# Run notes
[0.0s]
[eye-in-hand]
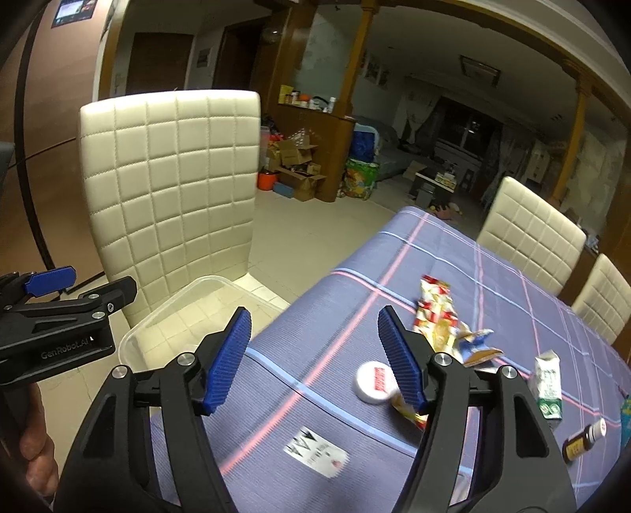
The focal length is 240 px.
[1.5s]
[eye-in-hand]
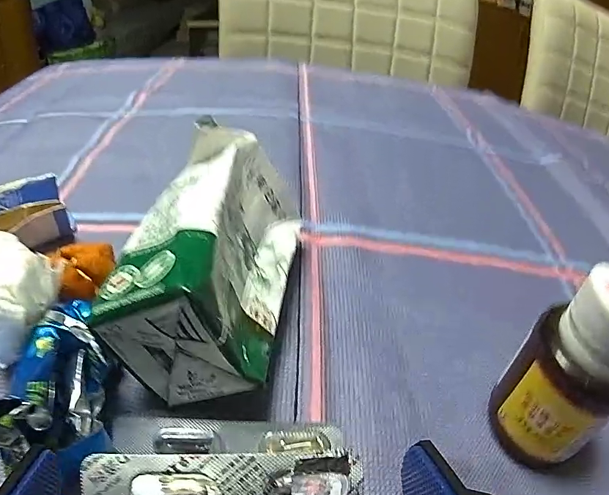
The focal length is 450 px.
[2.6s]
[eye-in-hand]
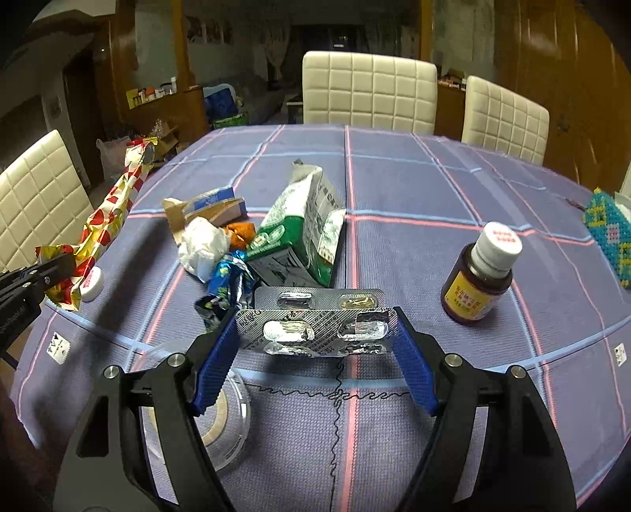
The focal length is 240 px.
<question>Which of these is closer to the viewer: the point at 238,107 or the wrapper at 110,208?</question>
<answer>wrapper at 110,208</answer>
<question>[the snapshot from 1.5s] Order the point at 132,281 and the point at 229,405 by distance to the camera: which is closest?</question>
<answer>point at 132,281</answer>
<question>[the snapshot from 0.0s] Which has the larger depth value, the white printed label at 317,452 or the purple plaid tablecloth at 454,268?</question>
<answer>purple plaid tablecloth</answer>
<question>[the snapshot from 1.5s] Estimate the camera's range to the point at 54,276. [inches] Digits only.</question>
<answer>5.4</answer>
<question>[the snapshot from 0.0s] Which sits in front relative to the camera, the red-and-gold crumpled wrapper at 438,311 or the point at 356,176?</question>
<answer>red-and-gold crumpled wrapper at 438,311</answer>
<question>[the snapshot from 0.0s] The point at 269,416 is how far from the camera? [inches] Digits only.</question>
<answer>6.0</answer>
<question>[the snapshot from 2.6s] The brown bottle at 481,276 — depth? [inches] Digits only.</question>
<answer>4.9</answer>
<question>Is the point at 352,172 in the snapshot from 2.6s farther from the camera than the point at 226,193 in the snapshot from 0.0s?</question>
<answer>nope</answer>
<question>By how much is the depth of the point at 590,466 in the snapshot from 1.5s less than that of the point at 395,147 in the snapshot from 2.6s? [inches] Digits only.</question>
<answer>10.7</answer>
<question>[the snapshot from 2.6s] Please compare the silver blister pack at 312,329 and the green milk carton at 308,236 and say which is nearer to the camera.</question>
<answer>silver blister pack</answer>
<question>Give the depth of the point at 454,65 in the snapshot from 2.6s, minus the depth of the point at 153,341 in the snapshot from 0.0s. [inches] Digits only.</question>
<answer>44.9</answer>
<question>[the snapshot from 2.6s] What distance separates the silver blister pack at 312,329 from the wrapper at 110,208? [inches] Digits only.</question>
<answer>8.3</answer>
